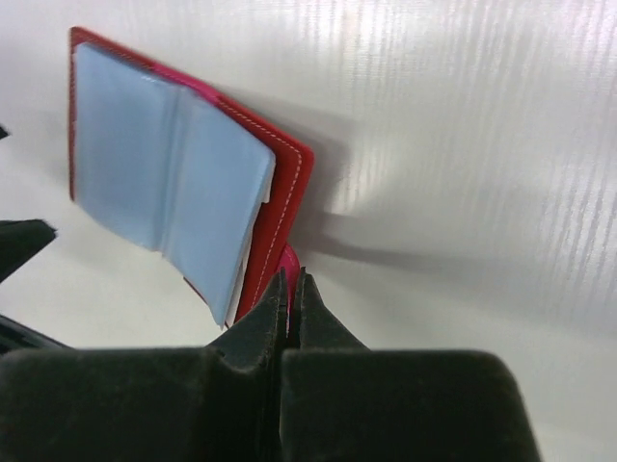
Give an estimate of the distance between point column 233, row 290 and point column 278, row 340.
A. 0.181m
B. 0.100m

B.

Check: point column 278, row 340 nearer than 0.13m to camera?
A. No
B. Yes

B.

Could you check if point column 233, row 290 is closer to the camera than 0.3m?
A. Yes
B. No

A.

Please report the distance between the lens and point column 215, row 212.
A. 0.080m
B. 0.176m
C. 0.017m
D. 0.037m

B.

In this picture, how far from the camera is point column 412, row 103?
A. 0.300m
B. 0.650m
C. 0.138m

C.

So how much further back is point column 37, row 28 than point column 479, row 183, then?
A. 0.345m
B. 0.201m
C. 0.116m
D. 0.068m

D.

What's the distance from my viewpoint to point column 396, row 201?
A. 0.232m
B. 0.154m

B.

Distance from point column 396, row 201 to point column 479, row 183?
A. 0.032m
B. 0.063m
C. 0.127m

A.

